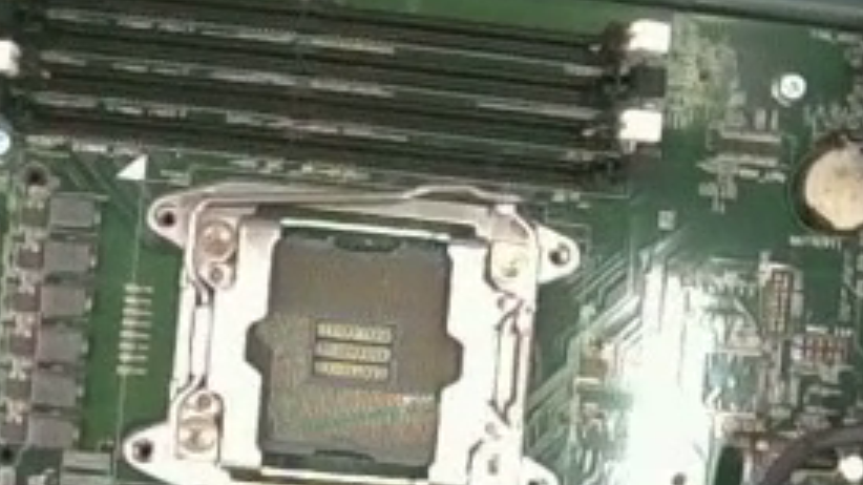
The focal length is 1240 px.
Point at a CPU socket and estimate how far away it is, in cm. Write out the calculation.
Pixel: (354, 325)
Endpoints: (177, 334), (529, 363)
Apparent span = √((529 − 177)² + (363 − 334)²) = 353 px
Actual span ≈ 8.5 cm
Depth = focal length × actual span / apparent span = 1240 × 8.5 / 353 = 29.9 cm
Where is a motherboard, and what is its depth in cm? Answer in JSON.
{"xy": [222, 388], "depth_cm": 29.5}
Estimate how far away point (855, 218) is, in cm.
30.1
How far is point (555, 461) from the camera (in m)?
0.30
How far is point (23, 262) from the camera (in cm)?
30.0
